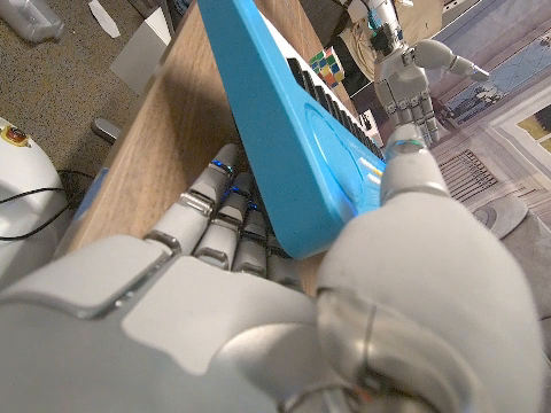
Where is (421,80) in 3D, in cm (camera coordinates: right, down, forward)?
(29.0, -22.9, 49.1)

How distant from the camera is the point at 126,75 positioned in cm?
111.2

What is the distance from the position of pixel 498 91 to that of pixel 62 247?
42.51 inches

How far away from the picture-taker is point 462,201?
682mm

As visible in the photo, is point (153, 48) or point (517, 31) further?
point (153, 48)

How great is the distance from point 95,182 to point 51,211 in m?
0.54

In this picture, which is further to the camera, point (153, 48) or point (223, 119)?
point (153, 48)

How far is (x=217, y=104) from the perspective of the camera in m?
0.22

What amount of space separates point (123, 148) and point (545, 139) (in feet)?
3.01

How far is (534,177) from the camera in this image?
0.59 m

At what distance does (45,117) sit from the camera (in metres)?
0.86

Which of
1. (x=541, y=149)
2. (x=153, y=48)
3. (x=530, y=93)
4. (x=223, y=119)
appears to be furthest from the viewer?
(x=153, y=48)

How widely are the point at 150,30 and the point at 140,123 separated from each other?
1074 mm

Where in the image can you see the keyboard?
(294, 127)

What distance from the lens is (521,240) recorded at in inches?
21.84

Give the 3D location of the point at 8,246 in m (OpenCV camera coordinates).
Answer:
(-0.472, 0.066, 0.500)

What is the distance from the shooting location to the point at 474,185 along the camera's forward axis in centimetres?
67.7

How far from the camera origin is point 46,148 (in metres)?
0.83
